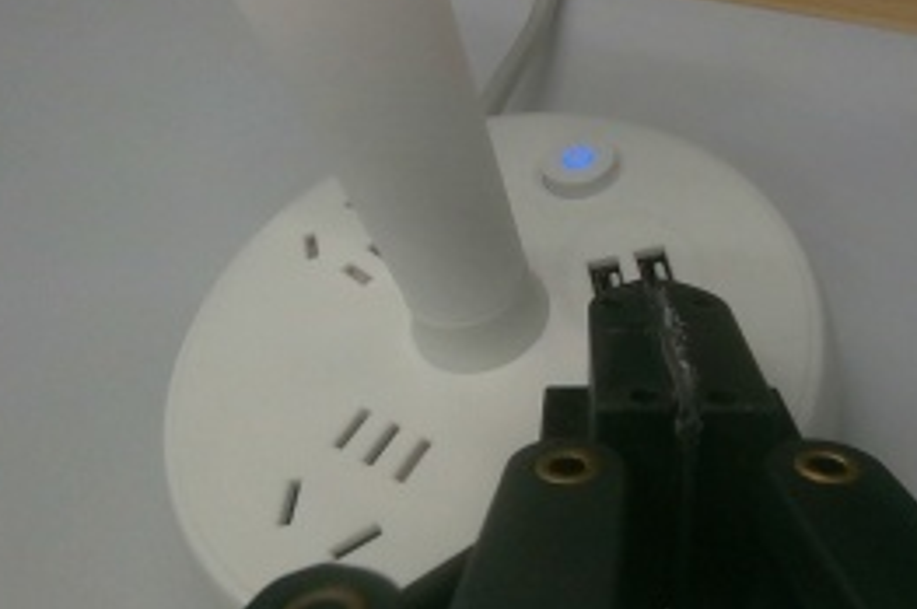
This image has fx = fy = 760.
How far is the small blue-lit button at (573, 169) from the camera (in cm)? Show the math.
Physical span ≈ 1.4 cm
Endpoints: (544, 169), (614, 169)
Apparent span = 614 − 544 = 70 px
Depth = focal length × physical span / apparent span = 760 × 1.4 / 70 = 15.2 cm
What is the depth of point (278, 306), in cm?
14.1
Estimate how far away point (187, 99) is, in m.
0.248
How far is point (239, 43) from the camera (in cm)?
26.7
